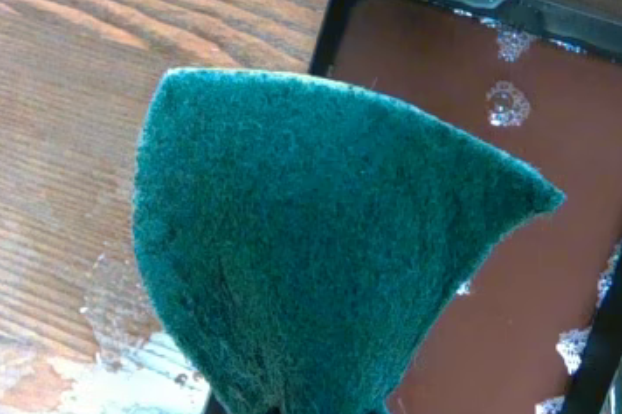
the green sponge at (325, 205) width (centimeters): 6
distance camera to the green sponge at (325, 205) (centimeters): 9
